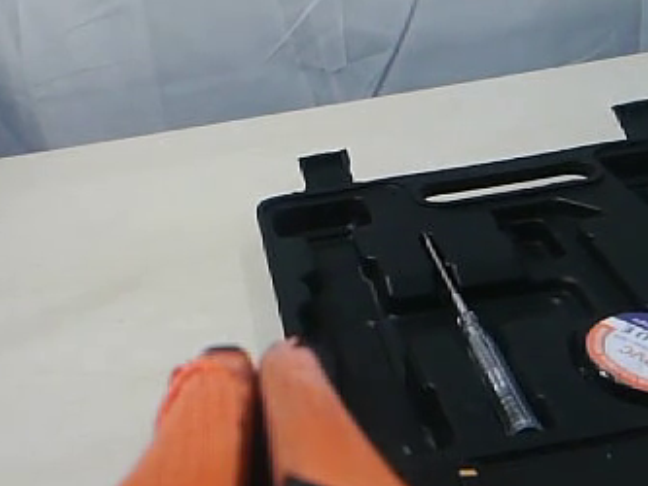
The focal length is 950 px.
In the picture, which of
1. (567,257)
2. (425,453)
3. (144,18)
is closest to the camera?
(425,453)

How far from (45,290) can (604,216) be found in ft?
1.004

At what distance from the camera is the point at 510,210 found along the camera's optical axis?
52.8 cm

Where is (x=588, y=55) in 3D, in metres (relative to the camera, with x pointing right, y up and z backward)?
(0.213, 0.153, -0.788)

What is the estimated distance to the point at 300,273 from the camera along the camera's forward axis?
1.600 feet

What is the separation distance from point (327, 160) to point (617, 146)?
166 mm

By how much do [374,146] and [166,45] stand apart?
0.185 meters

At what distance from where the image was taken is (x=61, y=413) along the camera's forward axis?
0.454m

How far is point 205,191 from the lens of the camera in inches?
24.07

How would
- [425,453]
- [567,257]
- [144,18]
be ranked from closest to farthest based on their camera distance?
[425,453] < [567,257] < [144,18]

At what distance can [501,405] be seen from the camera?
408 millimetres

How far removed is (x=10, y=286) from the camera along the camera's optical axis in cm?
53.8

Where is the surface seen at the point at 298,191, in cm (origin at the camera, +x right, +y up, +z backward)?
(-1.5, 3.0, -55.4)

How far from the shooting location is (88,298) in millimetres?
526

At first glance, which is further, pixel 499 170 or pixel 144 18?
pixel 144 18

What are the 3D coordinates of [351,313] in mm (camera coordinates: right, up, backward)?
(13, -34, -464)

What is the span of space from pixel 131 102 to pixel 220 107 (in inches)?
2.81

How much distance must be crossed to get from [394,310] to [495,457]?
0.336 feet

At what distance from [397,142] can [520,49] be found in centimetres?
18.4

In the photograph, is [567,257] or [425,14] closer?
[567,257]

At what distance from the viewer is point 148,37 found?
27.62 inches

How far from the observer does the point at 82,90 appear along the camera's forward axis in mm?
720

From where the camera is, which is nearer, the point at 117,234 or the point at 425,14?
the point at 117,234
